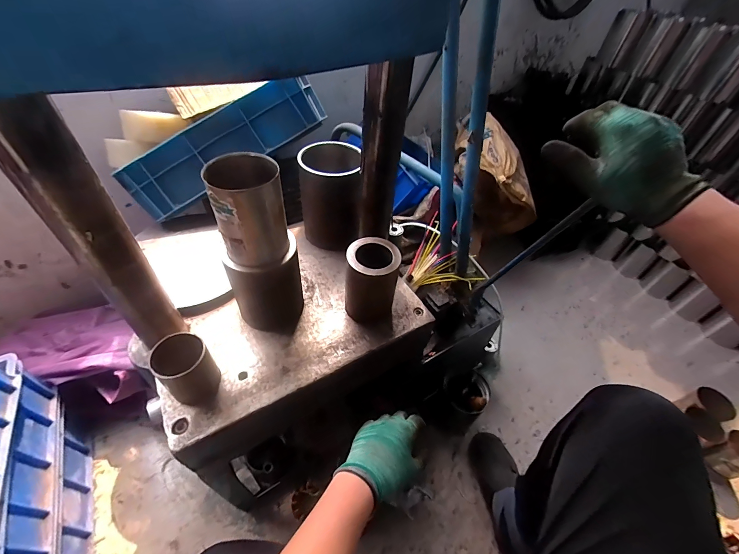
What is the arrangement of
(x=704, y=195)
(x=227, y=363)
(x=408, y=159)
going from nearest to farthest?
(x=704, y=195)
(x=227, y=363)
(x=408, y=159)

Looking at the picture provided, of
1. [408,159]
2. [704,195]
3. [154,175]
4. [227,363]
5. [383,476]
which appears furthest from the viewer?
[408,159]

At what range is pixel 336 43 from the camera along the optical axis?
1.246ft

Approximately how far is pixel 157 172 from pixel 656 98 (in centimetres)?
162.6

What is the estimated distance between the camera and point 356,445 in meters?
0.47

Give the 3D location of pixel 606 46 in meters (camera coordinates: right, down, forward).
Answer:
(0.922, -0.900, 1.285)

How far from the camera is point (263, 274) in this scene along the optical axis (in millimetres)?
485

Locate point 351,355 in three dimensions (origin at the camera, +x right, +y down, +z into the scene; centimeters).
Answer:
(-3.1, 13.2, 55.6)

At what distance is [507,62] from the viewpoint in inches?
53.35

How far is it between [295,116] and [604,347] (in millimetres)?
1212

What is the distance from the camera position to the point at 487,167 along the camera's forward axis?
103.9 centimetres

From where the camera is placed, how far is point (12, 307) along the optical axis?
36.66 inches

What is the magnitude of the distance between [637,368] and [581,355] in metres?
0.18

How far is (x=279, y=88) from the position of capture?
2.211 ft

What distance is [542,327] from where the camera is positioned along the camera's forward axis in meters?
1.16

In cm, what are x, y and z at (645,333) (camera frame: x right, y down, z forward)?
(95.4, 19.6, 114.3)

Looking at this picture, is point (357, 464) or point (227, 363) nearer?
point (357, 464)

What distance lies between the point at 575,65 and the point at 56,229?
180.0cm

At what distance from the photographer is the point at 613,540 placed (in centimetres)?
41.3

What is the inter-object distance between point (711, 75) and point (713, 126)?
0.18 meters

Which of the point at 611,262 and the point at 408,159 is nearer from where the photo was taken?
the point at 408,159

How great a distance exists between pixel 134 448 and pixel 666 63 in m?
2.05

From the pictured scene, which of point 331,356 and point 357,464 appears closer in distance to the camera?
point 357,464
